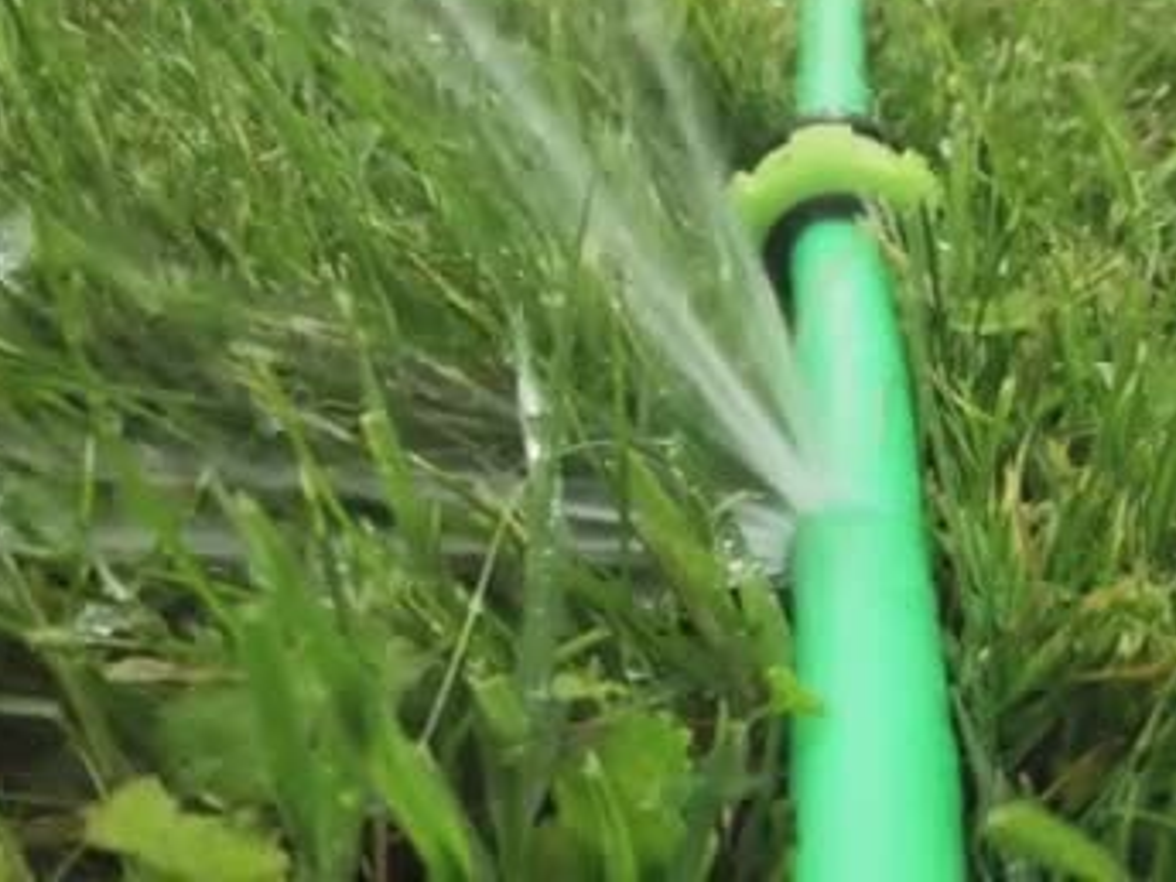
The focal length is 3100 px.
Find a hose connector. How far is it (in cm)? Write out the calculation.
Position in the image: (829, 176)
Endpoints: (733, 189), (931, 169)
Apparent span = sqrt((931 - 733)**2 + (189 - 169)**2) = 199 px
Actual span ~ 4.5 cm
Depth = focal length * actual span / apparent span = 3100 * 4.5 / 199 = 70.1 cm
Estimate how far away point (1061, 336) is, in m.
0.643
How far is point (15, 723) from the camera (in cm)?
55.5
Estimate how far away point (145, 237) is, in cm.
62.6
